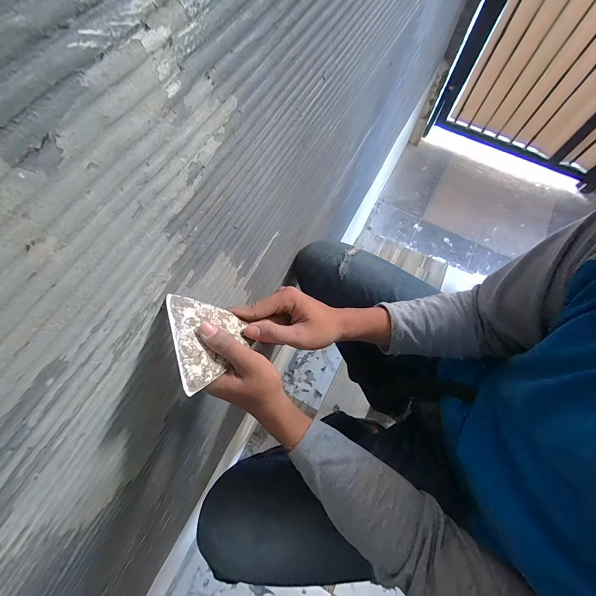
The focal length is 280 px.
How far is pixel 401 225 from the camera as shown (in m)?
1.666

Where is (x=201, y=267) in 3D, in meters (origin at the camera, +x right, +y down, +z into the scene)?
(-0.097, -0.031, 0.286)

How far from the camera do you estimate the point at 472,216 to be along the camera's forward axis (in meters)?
1.688

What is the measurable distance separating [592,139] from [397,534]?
2.240 m

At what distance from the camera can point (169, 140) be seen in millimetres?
185

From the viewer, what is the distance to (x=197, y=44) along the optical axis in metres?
0.172

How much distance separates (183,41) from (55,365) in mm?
212

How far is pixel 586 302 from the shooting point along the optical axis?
0.696ft

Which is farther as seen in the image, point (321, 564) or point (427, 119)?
point (427, 119)

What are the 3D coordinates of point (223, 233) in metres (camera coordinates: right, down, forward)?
(-0.077, -0.067, 0.295)

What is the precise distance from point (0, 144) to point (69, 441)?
0.212 meters

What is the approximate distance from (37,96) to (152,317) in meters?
0.165

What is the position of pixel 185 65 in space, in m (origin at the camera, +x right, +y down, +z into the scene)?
(-0.068, -0.141, 0.172)

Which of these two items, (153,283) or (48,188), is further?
(153,283)

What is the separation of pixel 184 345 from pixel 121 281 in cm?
7.7

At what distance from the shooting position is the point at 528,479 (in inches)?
9.59

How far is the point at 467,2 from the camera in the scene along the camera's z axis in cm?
114.9

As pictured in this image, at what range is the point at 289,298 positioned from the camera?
1.022ft

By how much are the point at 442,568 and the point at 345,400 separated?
762 mm

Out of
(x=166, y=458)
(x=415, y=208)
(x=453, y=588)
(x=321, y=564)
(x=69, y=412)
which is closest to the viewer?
(x=69, y=412)

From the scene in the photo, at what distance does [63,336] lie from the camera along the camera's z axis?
178mm

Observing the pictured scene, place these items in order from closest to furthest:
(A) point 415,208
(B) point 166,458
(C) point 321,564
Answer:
(C) point 321,564 → (B) point 166,458 → (A) point 415,208

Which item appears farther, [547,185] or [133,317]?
[547,185]
